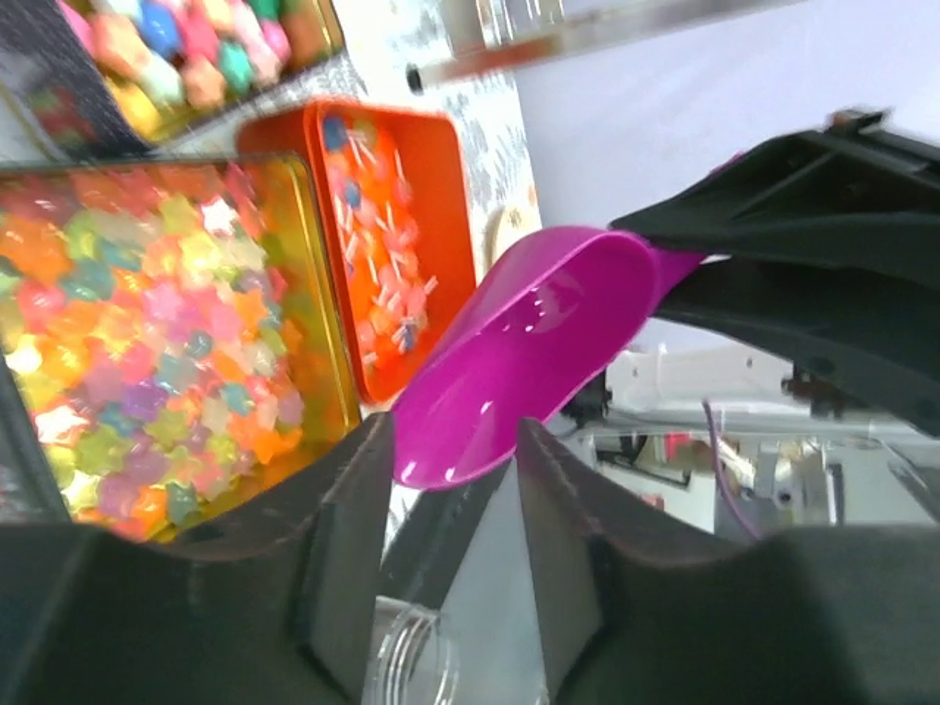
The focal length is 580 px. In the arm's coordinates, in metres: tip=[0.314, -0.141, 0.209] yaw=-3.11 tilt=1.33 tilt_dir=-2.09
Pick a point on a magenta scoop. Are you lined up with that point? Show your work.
Magenta scoop: pixel (563, 301)
Spot straight below the gripper: (41, 419)
Offset right in the image: about 0.075 m
Offset up in the image: about 0.046 m
Image right, in the arm's axes = (cos(yaw), sin(yaw)) = (cos(-3.11), sin(-3.11)) = (-1.000, -0.032)
Image up, in the arm's axes = (-sin(yaw), cos(yaw)) = (0.032, -1.000)
Move = offset right * image right + offset up * image up = 0.075 * (-1.000, -0.032) + 0.046 * (0.032, -1.000) = (-0.074, -0.048) m
Goal = tip + move = (0.314, -0.141) + (-0.074, -0.048) = (0.240, -0.189) m
Length of the move = sqrt((-0.074)^2 + (-0.048)^2) = 0.088 m
Lined up (within 0.02 m)? 0.088 >= 0.02, so no
